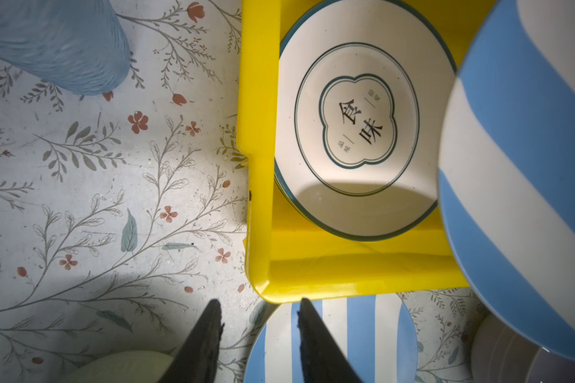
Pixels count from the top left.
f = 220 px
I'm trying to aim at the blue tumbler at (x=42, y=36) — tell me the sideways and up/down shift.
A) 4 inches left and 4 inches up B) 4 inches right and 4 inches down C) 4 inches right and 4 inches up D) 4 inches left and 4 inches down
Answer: A)
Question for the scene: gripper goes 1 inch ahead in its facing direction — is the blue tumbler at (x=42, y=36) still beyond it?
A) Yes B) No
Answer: A)
